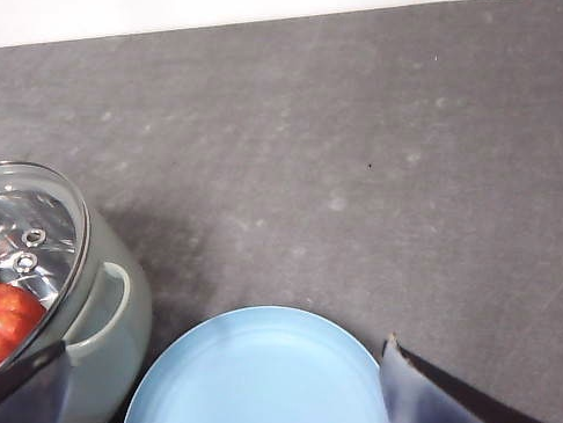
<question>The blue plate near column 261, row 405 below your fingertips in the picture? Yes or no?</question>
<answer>Yes</answer>
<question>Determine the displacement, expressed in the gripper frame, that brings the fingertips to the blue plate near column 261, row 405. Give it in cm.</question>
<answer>2.7 cm right, 17.7 cm down and 21.0 cm forward</answer>
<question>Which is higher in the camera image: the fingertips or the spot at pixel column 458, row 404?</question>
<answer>The fingertips</answer>
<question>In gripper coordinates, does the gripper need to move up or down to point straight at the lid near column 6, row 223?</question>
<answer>Down</answer>
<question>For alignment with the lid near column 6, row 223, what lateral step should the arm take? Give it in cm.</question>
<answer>19.4 cm left</answer>
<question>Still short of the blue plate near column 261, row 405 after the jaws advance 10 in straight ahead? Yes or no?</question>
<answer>No</answer>
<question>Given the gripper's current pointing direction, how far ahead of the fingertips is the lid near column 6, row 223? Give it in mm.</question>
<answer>328 mm</answer>
